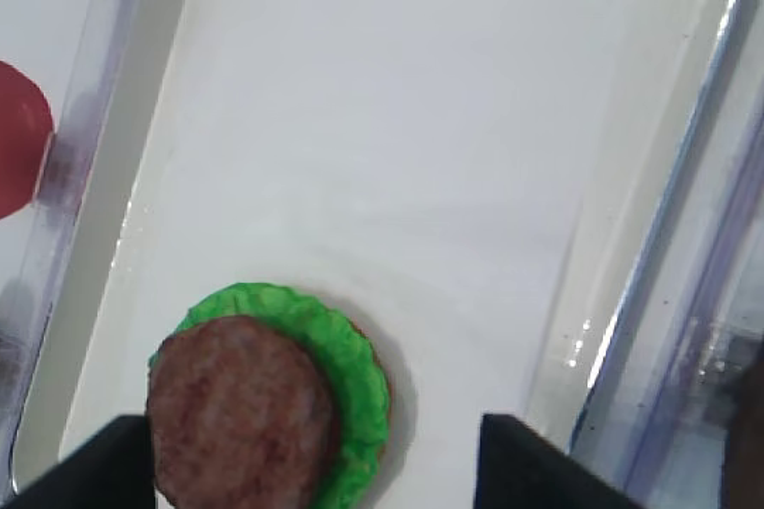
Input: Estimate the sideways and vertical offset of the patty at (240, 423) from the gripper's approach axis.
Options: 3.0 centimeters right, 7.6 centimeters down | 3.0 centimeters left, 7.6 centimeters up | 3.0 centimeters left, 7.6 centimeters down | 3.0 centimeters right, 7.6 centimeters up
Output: 3.0 centimeters left, 7.6 centimeters down
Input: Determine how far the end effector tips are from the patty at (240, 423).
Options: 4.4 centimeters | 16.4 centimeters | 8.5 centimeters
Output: 16.4 centimeters
